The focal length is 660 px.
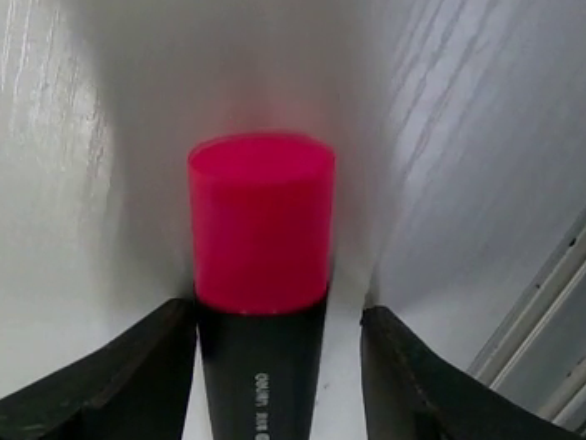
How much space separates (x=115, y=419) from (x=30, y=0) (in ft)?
0.217

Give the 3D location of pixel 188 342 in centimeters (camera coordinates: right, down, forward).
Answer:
(-2.3, 2.7, 14.3)

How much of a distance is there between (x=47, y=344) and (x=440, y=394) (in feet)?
0.335

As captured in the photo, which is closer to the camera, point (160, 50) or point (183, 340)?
point (160, 50)

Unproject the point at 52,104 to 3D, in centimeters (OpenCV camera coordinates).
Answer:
(-4.2, -2.0, 11.5)

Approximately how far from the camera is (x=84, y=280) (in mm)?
142

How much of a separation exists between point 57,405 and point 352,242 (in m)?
0.072

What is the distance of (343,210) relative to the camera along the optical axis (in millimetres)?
133

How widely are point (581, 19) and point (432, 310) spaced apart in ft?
0.234

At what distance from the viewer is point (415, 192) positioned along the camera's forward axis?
0.130m

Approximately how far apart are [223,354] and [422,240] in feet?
0.158

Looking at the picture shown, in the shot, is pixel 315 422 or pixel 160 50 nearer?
pixel 160 50

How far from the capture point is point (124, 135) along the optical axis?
12.0 centimetres

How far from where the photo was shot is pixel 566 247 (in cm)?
14.1

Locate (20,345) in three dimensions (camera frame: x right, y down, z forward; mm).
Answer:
(-64, 30, 154)

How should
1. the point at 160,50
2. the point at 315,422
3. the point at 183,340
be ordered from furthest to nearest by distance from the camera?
1. the point at 315,422
2. the point at 183,340
3. the point at 160,50

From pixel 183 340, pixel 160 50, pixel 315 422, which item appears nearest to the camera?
pixel 160 50

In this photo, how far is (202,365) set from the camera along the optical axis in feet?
0.494

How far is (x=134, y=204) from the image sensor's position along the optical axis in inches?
5.10

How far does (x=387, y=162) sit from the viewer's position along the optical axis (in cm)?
12.6

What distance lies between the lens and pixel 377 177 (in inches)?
5.04

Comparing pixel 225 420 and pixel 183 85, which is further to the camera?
pixel 225 420

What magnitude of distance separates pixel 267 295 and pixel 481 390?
0.047 metres
